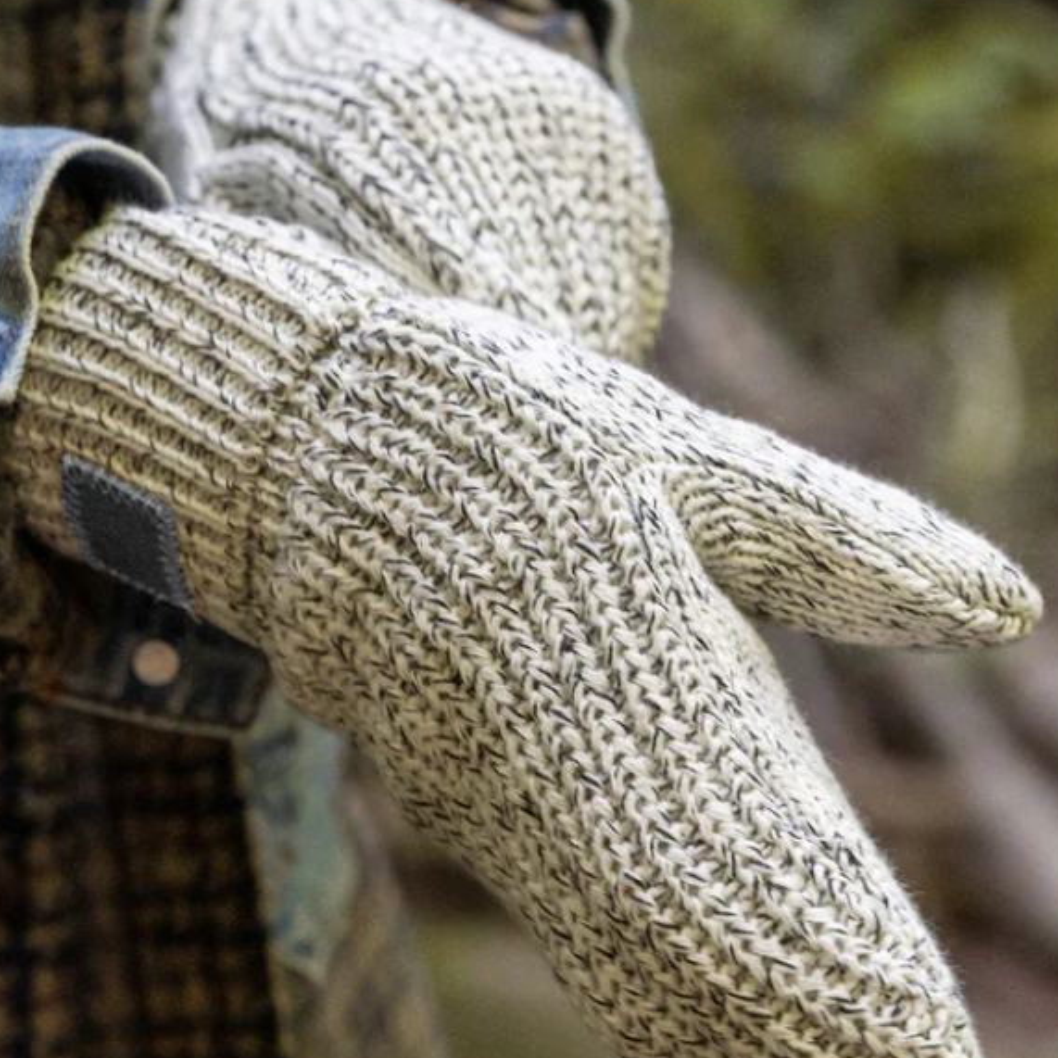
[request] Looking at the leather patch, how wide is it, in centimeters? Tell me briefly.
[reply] Somewhere near 2.0 cm.
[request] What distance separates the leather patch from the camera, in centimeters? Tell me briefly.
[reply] Close to 56.1 cm.
